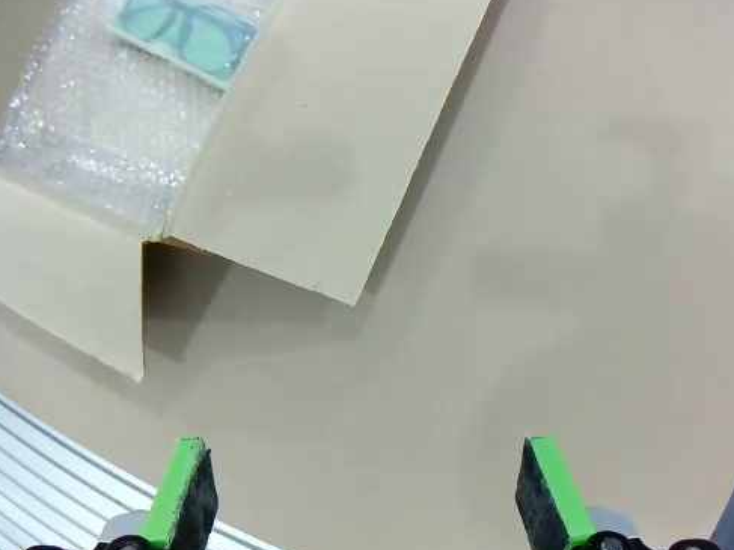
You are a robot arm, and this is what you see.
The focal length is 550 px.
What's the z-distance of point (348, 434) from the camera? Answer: I'd say 377 mm.
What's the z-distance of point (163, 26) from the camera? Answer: I'd say 381 mm.
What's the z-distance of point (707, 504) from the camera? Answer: I'd say 349 mm.
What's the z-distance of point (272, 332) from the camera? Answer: I'd say 386 mm.
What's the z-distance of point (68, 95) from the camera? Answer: I'd say 407 mm.
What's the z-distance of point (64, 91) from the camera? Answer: I'd say 408 mm.
